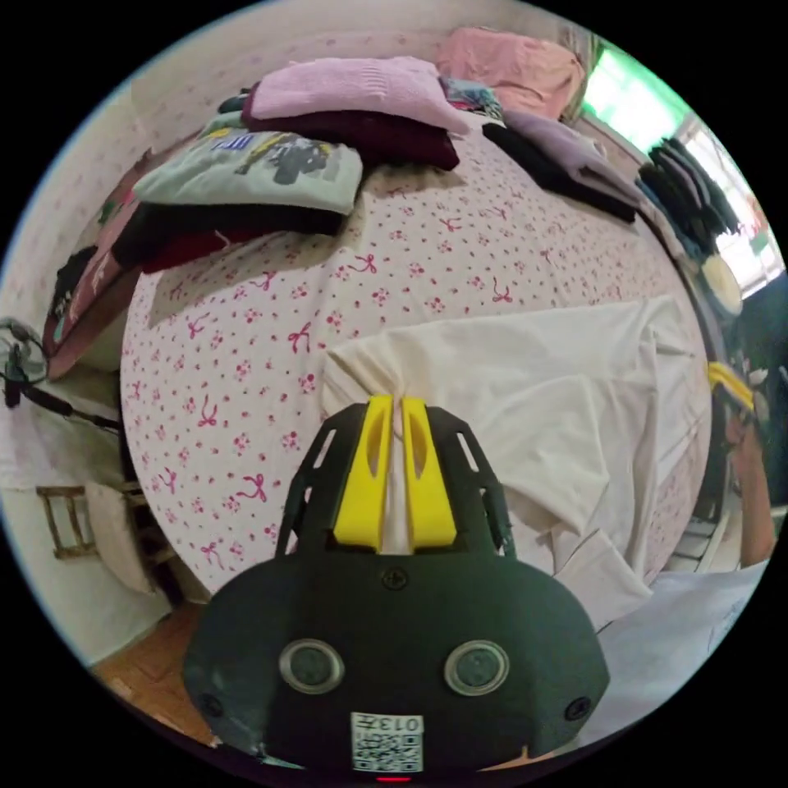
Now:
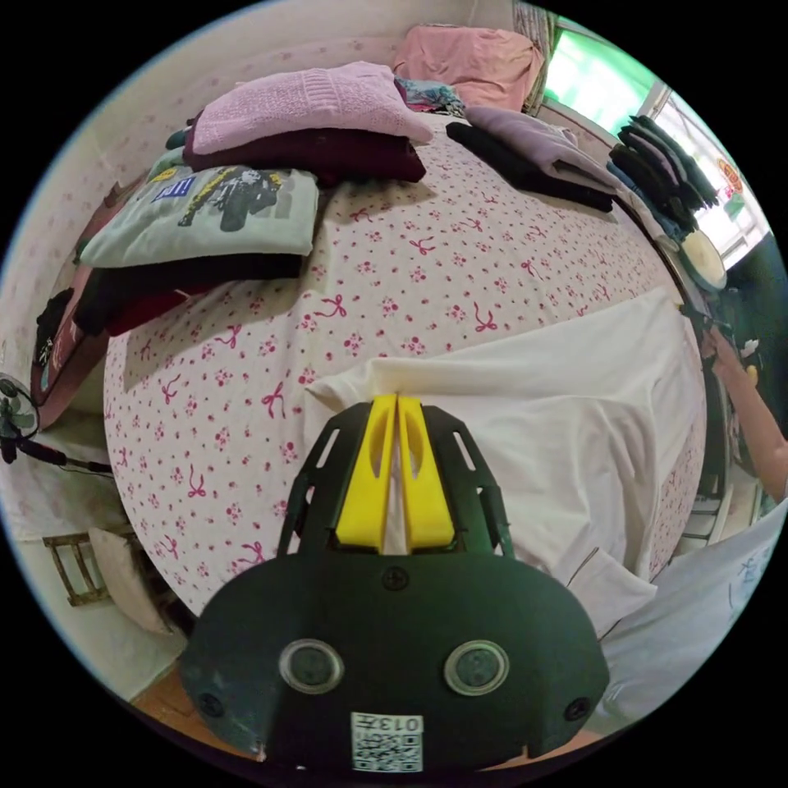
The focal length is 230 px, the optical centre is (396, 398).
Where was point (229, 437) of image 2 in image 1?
[250, 369]
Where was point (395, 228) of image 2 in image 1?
[427, 207]
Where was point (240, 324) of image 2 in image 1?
[275, 271]
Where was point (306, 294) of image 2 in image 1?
[341, 250]
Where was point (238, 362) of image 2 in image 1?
[269, 303]
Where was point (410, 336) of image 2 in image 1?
[432, 296]
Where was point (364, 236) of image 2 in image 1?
[398, 210]
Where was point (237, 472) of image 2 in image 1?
[252, 402]
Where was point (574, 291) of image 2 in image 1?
[588, 284]
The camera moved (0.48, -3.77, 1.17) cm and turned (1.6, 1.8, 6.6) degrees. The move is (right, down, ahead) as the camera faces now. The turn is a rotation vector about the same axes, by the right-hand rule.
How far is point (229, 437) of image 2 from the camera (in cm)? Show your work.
Same point in image 1: (250, 369)
Lens distortion: too large to triangulate
Depth ≈ 15.9 cm
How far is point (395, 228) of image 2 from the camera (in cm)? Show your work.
Same point in image 1: (427, 207)
Lens distortion: too large to triangulate
Depth ≈ 21.0 cm
